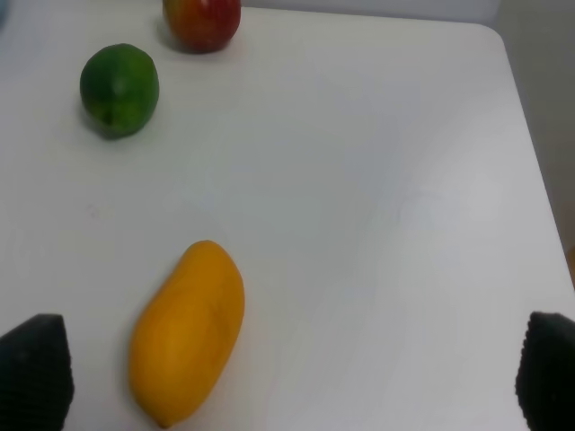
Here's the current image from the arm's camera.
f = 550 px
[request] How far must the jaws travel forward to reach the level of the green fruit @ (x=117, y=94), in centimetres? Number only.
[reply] 35.7
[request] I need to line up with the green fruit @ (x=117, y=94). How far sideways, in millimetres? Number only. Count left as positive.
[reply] +132
